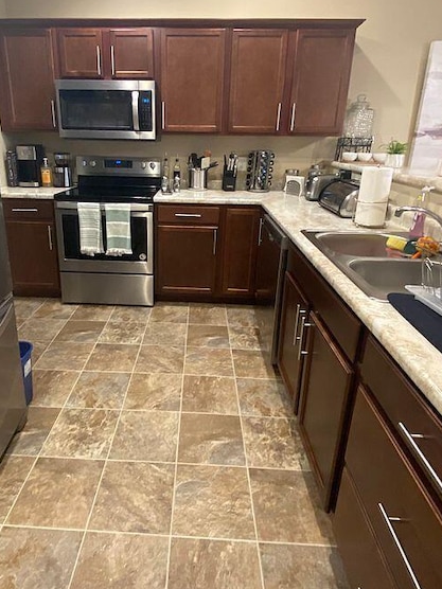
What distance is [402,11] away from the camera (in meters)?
2.94

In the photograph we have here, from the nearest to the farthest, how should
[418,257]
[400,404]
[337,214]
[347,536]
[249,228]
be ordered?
1. [400,404]
2. [347,536]
3. [418,257]
4. [337,214]
5. [249,228]

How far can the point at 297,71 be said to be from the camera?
2.77 m

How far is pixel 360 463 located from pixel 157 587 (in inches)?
30.0

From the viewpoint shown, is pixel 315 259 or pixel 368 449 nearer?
pixel 368 449

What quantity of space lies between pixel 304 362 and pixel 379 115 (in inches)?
98.4

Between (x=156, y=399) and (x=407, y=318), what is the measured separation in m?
1.41

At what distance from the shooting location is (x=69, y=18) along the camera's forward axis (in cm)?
258

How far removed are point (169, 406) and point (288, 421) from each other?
61cm

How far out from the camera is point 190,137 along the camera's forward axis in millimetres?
3197

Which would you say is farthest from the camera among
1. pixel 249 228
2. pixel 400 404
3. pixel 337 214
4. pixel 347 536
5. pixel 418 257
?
pixel 249 228

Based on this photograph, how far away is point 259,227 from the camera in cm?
289

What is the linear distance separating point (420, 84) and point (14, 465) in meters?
3.81

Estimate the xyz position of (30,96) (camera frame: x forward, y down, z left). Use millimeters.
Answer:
(2728, -1591, 1533)

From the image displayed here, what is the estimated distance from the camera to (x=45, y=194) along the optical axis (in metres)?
2.78

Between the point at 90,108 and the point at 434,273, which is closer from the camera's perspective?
the point at 434,273

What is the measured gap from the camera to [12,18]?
8.55ft

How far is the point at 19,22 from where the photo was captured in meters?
2.50

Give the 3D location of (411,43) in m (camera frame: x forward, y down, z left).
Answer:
(3.02, -2.02, -1.51)

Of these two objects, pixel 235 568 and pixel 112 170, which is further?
pixel 112 170

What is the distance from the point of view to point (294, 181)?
3.03 m

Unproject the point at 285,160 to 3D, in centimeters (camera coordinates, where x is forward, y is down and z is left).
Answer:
(333, -121, -56)

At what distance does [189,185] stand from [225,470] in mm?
2360
